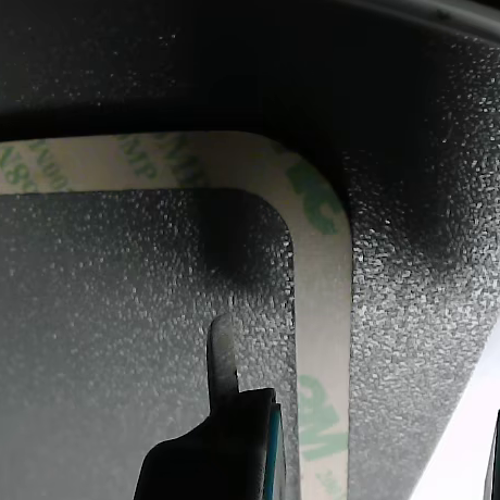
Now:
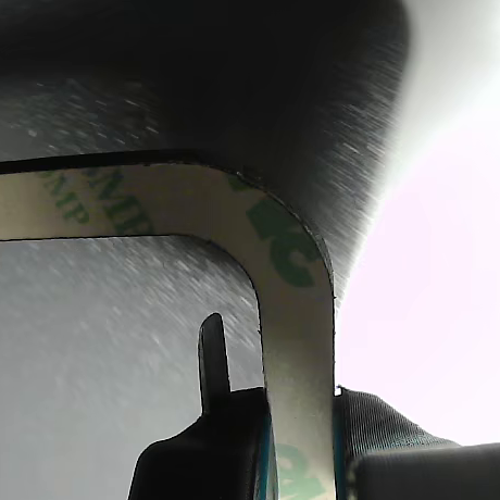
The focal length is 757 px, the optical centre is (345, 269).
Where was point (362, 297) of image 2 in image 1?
[480, 389]
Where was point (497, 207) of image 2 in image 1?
out of view
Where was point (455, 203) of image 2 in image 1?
out of view
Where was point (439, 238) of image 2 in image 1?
out of view
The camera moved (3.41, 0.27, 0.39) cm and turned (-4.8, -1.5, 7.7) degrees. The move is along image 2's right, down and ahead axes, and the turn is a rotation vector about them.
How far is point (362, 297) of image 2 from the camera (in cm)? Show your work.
Match in image 1: (480, 389)
Lens distortion: small
Without the rotation = (480, 389) rotated by (4.8, 1.5, -7.7) degrees = (510, 305)
Disparity in x = 510 − 362 = 148 px
Pixels from centre = 510 − 345 = 165 px
Depth = (focal length × move right − pixels from centre × move ahead) / disparity = (757 × 3.41 − 165 × 0.39) / 148 = (2581.37 − 64.35) / 148 = 2517.02 / 148 = 17.0 cm
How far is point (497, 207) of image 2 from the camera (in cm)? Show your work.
Match in image 1: out of view, so can't triangulate
Depth by eye ≈ 15.4 cm
